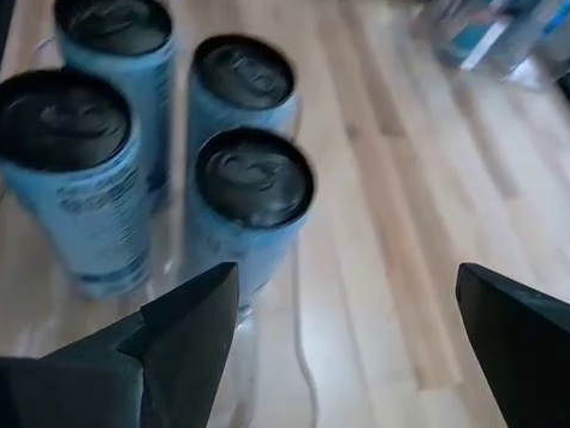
Quick sanity check: is the silver-blue soda can at (60, 126) closer than 20 cm to the end effector tips? (yes/no) yes
